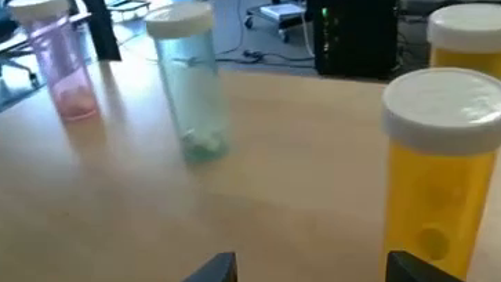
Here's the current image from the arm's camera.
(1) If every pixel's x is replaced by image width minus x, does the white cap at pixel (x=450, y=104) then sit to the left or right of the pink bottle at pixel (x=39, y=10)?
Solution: left
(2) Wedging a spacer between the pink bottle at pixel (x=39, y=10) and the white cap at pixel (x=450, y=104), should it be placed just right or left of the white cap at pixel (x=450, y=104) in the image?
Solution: left
